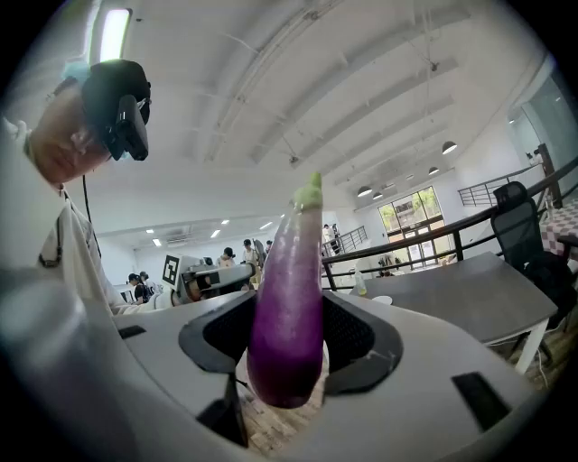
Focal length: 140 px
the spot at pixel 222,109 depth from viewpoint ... 5.1 feet
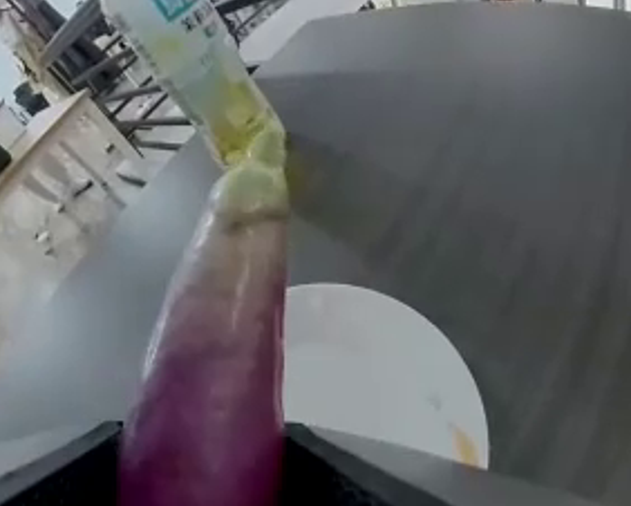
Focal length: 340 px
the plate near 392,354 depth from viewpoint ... 0.5 feet
